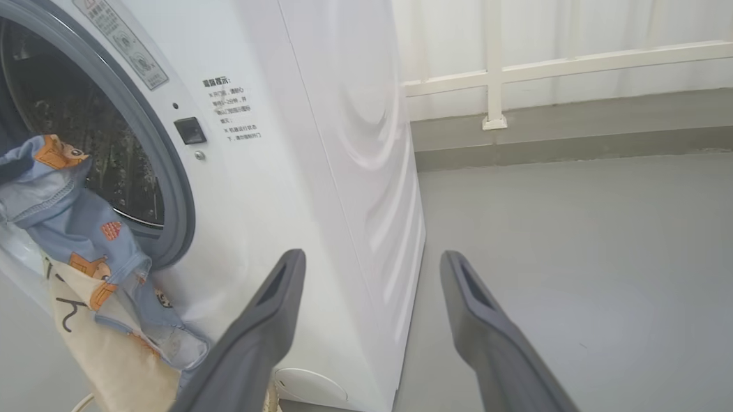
> From where this photo was taken, how far away is point (306, 174)?
28.1 cm
> Which of these is closer to the viewer: point (510, 87) or point (91, 368)?
point (91, 368)
> What distance is point (676, 28) from the camera at?
91.2 cm
> How far is point (77, 288) from where the picture was taken?
35.5 cm
> How far does point (621, 331) lie from the point of view of this shot?
53.7 cm
> From where this photo was taken, how far away is point (83, 233)?
36.5 cm
